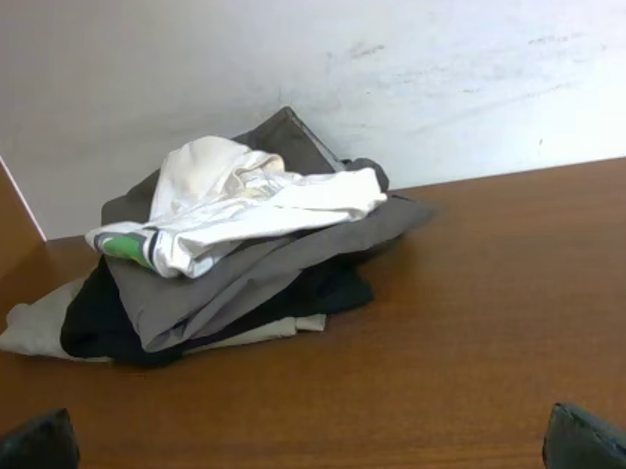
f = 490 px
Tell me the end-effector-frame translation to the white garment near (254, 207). 4.5 centimetres to the left, then 5.3 centimetres down, then 27.5 centimetres forward.
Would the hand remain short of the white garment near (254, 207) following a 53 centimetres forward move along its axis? No.
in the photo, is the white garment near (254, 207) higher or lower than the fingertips Higher.
